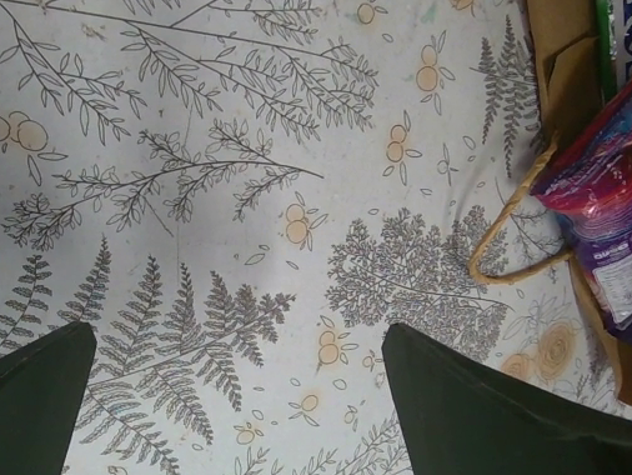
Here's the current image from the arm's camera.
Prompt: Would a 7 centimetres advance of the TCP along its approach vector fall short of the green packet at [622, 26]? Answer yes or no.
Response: yes

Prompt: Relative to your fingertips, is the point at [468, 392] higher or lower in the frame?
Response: lower

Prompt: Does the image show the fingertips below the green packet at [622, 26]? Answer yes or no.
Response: yes

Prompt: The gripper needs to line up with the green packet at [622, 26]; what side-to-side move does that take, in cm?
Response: 20.3 centimetres right

